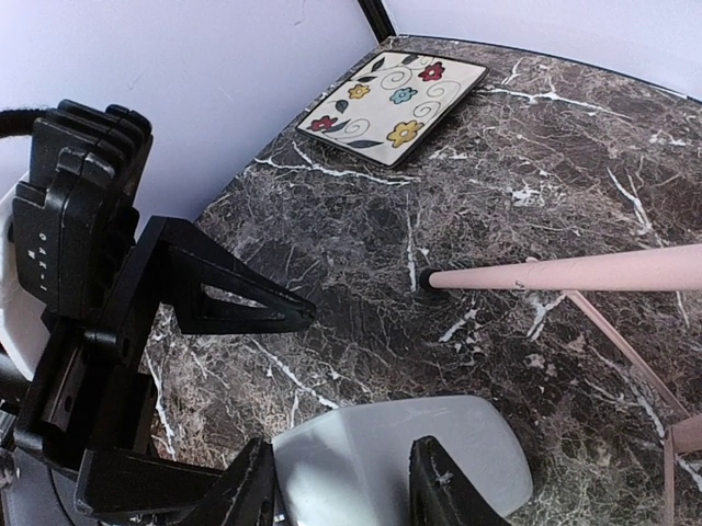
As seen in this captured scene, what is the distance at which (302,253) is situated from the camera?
41.4 centimetres

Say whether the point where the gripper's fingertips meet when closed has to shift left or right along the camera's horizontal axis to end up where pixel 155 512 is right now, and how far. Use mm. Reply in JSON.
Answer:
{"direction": "left", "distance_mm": 56}

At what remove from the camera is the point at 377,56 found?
54.4 cm

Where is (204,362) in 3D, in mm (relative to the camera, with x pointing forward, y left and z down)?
(396, 154, 111)

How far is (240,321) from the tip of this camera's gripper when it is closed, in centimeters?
10.3

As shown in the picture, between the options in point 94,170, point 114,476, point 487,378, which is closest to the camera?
point 94,170

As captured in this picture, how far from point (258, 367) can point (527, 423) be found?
0.252 metres

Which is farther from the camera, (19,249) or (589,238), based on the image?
(589,238)

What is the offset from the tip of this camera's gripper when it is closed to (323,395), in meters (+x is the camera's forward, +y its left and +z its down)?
(0.221, 0.016, 0.063)

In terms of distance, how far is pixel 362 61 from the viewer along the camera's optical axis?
587 millimetres

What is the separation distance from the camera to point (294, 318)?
17.6 centimetres

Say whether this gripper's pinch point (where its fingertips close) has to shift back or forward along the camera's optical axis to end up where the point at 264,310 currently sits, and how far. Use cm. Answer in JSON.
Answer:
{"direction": "forward", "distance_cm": 8.7}

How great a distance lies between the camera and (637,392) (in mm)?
200

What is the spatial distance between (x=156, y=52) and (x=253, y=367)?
454 mm

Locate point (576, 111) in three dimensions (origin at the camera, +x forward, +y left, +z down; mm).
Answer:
(344, -266, -172)

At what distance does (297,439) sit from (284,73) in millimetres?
615

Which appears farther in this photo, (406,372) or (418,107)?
(418,107)

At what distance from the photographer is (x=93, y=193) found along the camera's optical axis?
62 mm

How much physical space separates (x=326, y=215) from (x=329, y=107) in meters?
0.202

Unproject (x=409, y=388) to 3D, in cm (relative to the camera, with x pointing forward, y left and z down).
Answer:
(28.5, -5.5, 9.9)

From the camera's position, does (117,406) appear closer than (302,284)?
Yes

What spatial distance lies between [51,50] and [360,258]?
493 millimetres

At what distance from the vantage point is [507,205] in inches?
12.94

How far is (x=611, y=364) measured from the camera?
0.723ft

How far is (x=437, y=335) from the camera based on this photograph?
0.977ft

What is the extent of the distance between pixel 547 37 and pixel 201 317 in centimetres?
54.9

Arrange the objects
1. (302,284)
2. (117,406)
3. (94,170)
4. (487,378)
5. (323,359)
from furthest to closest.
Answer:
1. (302,284)
2. (323,359)
3. (487,378)
4. (117,406)
5. (94,170)
